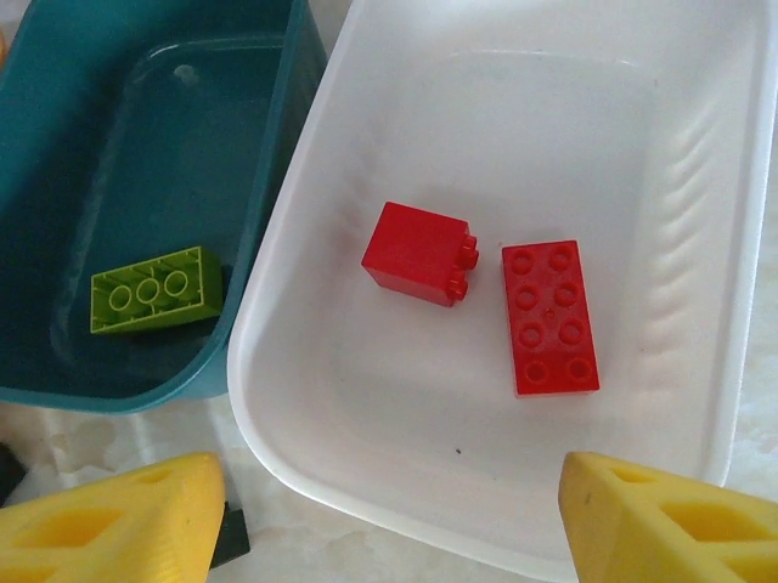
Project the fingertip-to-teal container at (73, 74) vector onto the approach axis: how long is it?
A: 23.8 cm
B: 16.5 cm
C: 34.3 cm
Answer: A: 23.8 cm
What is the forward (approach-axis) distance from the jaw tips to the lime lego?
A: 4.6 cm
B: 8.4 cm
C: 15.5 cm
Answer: C: 15.5 cm
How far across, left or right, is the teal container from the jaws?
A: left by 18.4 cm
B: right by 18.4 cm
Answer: A: left by 18.4 cm
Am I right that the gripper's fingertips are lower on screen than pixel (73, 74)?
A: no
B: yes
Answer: B: yes
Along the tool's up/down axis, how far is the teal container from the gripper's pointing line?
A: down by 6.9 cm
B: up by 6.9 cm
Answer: B: up by 6.9 cm
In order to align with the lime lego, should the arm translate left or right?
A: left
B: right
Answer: A: left
